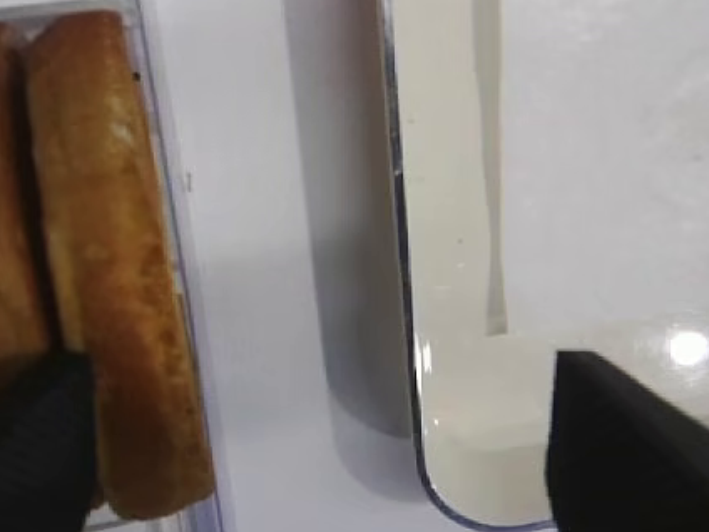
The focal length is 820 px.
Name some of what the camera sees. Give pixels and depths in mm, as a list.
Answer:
- bun halves [109, 276]: 120 mm

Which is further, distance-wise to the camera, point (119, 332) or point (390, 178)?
point (390, 178)

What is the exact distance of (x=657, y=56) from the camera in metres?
0.226

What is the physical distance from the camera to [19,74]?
0.141 metres

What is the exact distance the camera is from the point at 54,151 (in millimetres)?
123

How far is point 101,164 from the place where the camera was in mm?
123

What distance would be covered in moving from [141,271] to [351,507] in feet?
0.538

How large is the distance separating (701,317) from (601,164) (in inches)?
2.43

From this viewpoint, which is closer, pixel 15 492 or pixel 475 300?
pixel 15 492

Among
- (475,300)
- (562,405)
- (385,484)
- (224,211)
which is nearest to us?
(562,405)

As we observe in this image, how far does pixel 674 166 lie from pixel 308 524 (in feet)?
0.507

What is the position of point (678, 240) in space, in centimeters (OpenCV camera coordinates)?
(9.5, -0.8, 24.7)

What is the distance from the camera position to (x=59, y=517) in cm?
10.7

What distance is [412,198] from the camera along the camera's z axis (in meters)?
0.228

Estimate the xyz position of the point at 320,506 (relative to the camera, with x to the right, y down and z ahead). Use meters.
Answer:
(-0.011, 0.075, 0.262)

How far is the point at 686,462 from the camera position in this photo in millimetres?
88

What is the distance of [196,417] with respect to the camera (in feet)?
0.436

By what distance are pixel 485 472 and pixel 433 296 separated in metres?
0.059
